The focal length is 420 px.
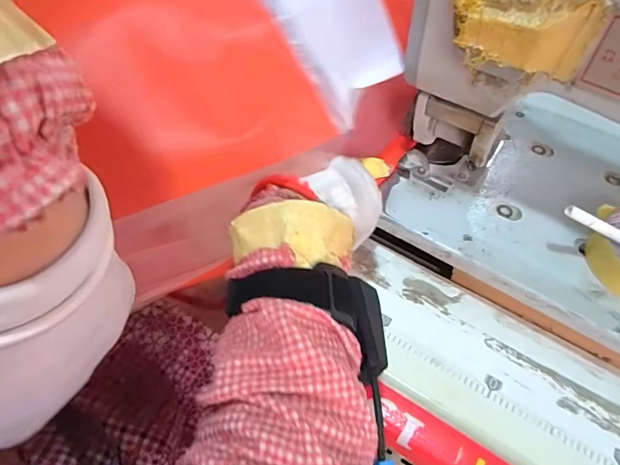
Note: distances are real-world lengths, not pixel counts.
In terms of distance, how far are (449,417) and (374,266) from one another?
0.472ft

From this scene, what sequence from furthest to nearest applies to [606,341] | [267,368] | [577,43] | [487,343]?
1. [487,343]
2. [606,341]
3. [577,43]
4. [267,368]

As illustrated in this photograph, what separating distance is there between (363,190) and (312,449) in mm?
178

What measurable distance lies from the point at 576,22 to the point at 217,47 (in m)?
0.215

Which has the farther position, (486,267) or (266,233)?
(486,267)

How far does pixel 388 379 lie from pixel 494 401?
0.085 m

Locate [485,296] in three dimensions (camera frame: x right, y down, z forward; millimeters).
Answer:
(163, 60, 371)

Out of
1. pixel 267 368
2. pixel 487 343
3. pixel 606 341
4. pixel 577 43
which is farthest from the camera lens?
pixel 487 343

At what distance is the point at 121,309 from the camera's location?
179 millimetres

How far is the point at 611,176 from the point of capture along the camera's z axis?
38.5 centimetres

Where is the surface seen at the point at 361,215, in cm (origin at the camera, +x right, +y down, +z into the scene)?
(3.8, -1.2, 29.7)

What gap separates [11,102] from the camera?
0.335 feet

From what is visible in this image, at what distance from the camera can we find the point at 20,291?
0.116m

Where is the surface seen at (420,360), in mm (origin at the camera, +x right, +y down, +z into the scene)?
(92, 107, 340)

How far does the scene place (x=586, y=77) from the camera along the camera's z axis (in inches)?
9.66

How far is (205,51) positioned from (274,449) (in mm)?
229

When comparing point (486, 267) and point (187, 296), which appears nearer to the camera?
point (486, 267)

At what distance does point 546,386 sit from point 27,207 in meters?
0.362

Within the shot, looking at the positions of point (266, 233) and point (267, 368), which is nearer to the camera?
point (267, 368)

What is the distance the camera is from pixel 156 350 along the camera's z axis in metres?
0.486

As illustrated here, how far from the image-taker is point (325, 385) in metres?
0.190

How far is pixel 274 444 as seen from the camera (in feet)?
0.571

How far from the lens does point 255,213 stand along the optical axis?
0.823ft
